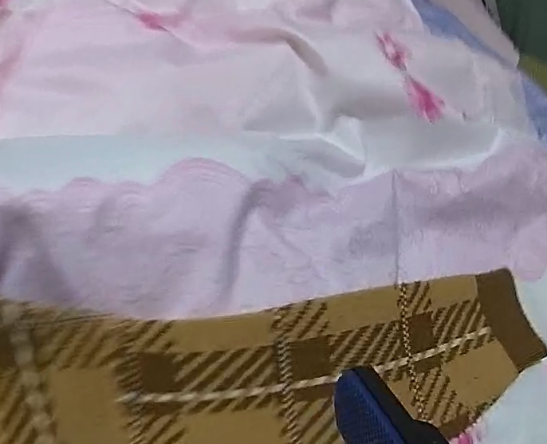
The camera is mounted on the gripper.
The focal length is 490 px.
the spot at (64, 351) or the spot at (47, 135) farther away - The spot at (47, 135)
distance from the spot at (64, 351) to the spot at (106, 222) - 82 mm
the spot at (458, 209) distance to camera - 397 mm
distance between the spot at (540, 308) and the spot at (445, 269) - 101 mm
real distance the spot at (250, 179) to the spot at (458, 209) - 189 mm
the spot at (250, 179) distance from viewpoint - 327 mm
